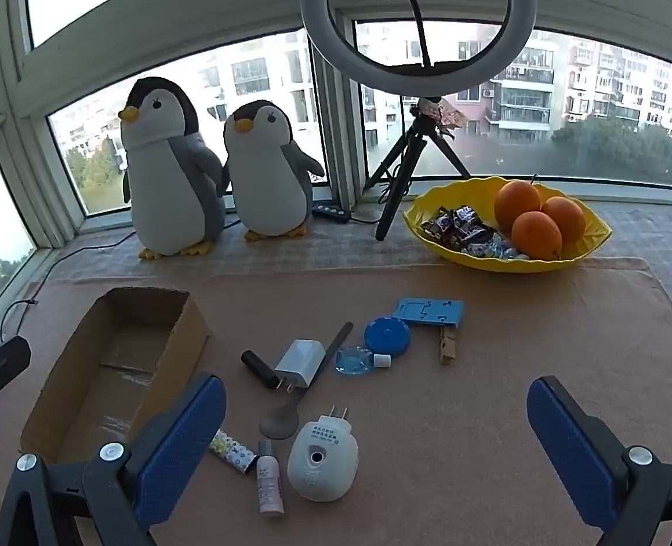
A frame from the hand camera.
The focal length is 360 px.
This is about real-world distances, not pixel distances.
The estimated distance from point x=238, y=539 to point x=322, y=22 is 51.7 cm.
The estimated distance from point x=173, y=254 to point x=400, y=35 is 51.8 cm.
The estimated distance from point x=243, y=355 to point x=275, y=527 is 19.1 cm.
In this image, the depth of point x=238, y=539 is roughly 24.0 cm.
